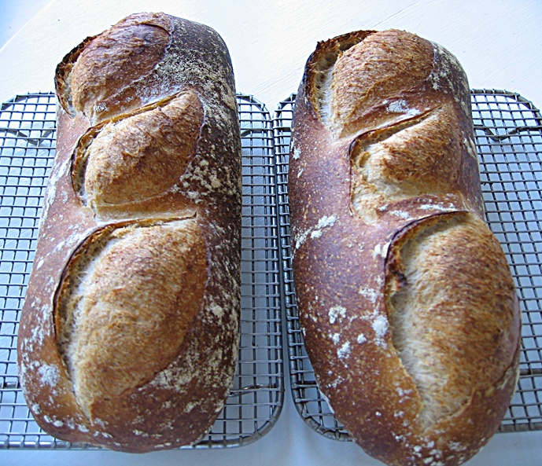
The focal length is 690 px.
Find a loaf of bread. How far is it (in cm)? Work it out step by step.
Position in the image: (138, 243)
Edges: (119, 447), (160, 13)
Apparent size = sqrt((160 - 119)**2 + (447 - 13)**2) = 436 px
Real size ~ 27.0 cm
Depth = focal length * real size / apparent size = 690 * 27.0 / 436 = 42.7 cm
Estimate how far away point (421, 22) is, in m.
0.617
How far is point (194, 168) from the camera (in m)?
0.449
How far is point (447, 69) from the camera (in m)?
0.483
